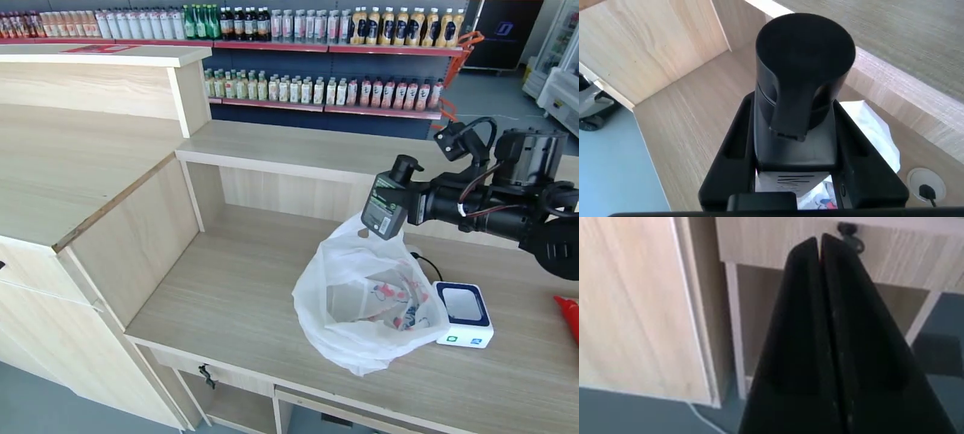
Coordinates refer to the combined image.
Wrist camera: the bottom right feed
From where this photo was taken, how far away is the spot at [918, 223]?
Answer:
Approx. 46.1 centimeters.
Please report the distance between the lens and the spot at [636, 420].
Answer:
Approx. 110.1 centimeters.
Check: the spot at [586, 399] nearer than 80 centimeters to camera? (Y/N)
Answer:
N.
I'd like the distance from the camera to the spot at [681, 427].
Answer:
Approx. 109.9 centimeters.
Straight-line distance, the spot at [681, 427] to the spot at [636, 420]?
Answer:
Approx. 10.4 centimeters.
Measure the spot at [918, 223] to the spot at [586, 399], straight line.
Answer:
Approx. 90.5 centimeters.
